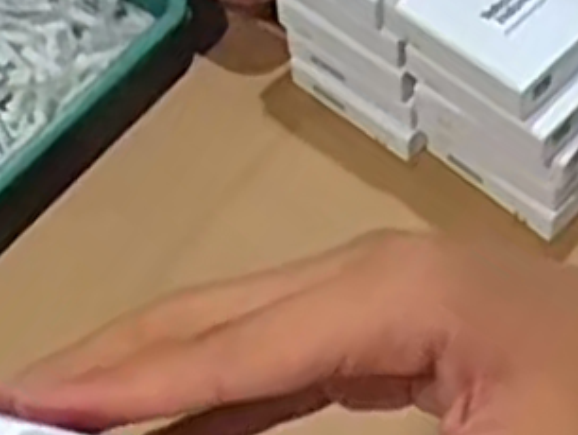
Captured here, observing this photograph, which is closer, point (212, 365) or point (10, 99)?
point (212, 365)

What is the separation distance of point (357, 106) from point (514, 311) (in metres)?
0.375

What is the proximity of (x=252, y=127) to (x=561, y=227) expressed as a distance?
17.4 cm

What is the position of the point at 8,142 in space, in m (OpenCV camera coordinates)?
(-0.146, -0.039, 0.643)

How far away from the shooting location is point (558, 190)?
56.5 centimetres

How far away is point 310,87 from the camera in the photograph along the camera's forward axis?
0.656 metres

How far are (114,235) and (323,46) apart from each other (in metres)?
0.148

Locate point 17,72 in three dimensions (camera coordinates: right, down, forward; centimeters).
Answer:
(-14.3, -7.7, 65.3)

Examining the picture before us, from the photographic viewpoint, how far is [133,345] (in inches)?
11.72

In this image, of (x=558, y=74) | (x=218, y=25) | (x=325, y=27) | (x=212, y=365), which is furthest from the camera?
(x=218, y=25)

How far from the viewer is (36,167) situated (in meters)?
0.645

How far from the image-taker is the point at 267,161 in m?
0.649

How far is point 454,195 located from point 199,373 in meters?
0.368

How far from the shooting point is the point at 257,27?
0.688 m

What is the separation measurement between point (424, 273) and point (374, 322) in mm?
16

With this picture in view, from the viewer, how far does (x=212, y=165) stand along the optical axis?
2.134 ft

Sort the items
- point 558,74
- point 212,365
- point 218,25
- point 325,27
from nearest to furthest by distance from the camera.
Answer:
1. point 212,365
2. point 558,74
3. point 325,27
4. point 218,25

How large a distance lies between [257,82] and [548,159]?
191 mm

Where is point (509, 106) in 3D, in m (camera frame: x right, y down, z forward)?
(0.098, -0.049, 0.534)

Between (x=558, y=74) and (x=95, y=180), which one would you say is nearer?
(x=558, y=74)

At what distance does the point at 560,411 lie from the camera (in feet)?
0.866

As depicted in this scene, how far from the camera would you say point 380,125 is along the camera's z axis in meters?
0.635
